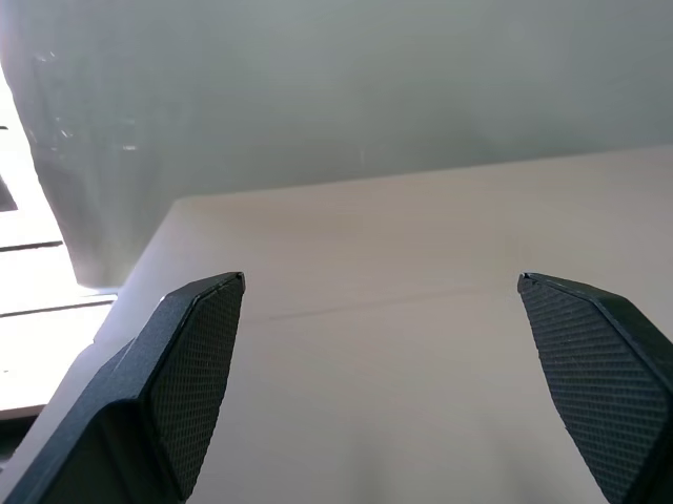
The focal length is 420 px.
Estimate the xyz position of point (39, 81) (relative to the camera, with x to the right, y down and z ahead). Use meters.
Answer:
(-0.555, -0.325, 0.766)

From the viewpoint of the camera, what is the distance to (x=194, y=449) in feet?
0.230

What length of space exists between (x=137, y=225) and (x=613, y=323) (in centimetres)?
93.0

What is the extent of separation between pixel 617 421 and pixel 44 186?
102.1cm

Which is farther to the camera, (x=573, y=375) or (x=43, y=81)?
(x=43, y=81)

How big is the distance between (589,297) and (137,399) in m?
0.078

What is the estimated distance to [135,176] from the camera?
2.723 ft

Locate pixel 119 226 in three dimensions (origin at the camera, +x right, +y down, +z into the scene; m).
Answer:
(-0.459, -0.060, 0.873)

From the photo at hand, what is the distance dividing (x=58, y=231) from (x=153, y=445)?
3.335ft

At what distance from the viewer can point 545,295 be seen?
0.091 metres

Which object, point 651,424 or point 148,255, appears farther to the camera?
point 148,255

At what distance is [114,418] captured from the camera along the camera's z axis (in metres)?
0.058

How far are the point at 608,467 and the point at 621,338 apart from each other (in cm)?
2.3

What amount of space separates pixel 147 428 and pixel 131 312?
0.363 metres

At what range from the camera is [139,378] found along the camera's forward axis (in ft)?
0.199

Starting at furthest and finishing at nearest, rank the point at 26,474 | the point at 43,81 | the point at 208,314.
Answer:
the point at 43,81
the point at 208,314
the point at 26,474

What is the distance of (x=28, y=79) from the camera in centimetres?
76.4

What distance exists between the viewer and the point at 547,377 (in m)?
0.092

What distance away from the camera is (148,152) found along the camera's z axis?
0.813 meters

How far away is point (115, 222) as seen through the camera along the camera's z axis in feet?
2.854

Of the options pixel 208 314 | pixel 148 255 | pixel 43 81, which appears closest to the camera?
pixel 208 314

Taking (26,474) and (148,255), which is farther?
(148,255)

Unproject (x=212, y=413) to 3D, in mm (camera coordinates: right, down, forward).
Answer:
(-24, 30, 79)
